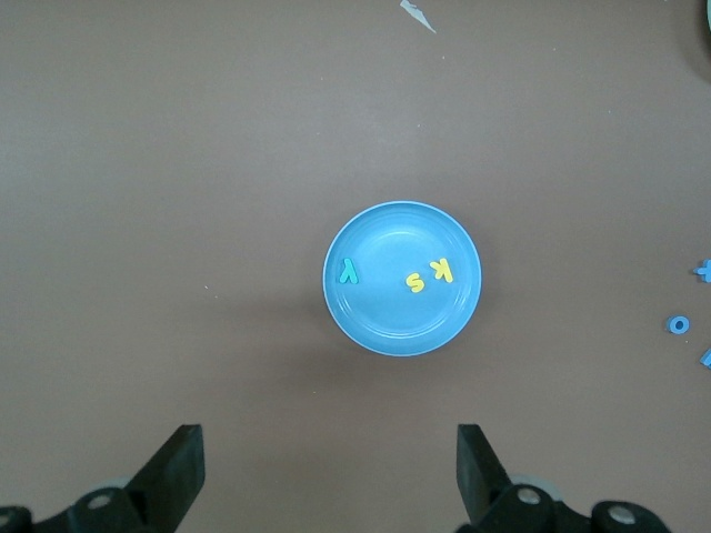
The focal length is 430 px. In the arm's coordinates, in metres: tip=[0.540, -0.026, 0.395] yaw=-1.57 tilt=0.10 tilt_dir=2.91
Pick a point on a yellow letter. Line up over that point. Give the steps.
Yellow letter: at (416, 283)
Spot straight below the gripper: (357, 263)
Offset right in the picture ≈ 0.074 m
Offset up in the picture ≈ -0.027 m
Picture right, in the arm's axes = (cos(yaw), sin(yaw)) = (cos(-1.57), sin(-1.57)) = (0.001, -1.000)
Picture up, in the arm's axes = (-sin(yaw), cos(yaw)) = (1.000, 0.001)
Move = offset right · picture right + offset up · picture up = 0.074 · (0.001, -1.000) + (-0.027) · (1.000, 0.001) = (-0.027, -0.074) m
Goal = tip + move = (0.540, -0.026) + (-0.027, -0.074) = (0.513, -0.100) m
Length of the move = √((-0.027)² + (-0.074)²) = 0.079 m
Lined up already (within 0.02 m)? 0.079 ≥ 0.02, so no
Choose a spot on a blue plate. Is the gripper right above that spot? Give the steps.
Blue plate: at (401, 267)
Spot straight below the gripper: (357, 263)
Offset right in the picture ≈ 0.056 m
Offset up in the picture ≈ -0.006 m
Picture right, in the arm's axes = (cos(yaw), sin(yaw)) = (cos(-1.57), sin(-1.57)) = (0.001, -1.000)
Picture up, in the arm's axes = (-sin(yaw), cos(yaw)) = (1.000, 0.001)
Move = offset right · picture right + offset up · picture up = 0.056 · (0.001, -1.000) + (-0.006) · (1.000, 0.001) = (-0.006, -0.056) m
Goal = tip + move = (0.540, -0.026) + (-0.006, -0.056) = (0.534, -0.082) m
Length of the move = √((-0.006)² + (-0.056)²) = 0.056 m
Lined up (within 0.02 m)? 0.056 ≥ 0.02, so no
